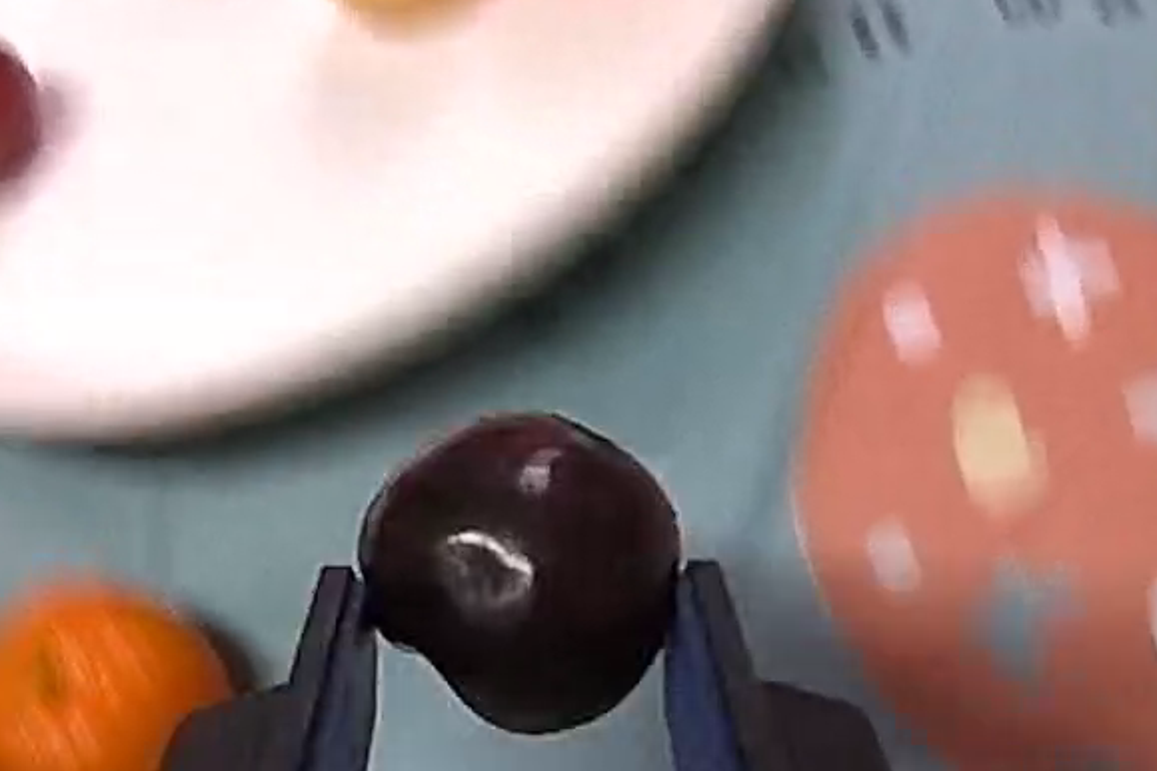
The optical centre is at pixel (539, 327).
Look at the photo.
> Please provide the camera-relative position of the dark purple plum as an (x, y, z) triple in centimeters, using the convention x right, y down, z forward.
[-0.1, 2.7, 10.7]
